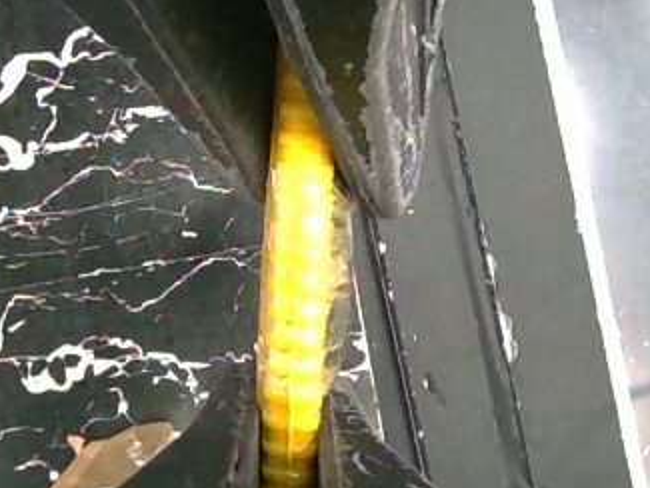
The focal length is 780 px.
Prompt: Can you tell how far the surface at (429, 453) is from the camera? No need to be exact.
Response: Around 46 cm

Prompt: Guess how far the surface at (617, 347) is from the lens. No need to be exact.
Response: Around 47 cm

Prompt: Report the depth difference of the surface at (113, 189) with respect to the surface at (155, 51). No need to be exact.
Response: Around 37 cm

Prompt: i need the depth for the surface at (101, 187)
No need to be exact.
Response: Around 45 cm

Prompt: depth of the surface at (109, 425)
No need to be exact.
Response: Around 45 cm

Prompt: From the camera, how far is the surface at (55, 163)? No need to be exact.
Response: Around 45 cm

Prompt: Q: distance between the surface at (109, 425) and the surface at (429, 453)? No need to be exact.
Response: Around 19 cm

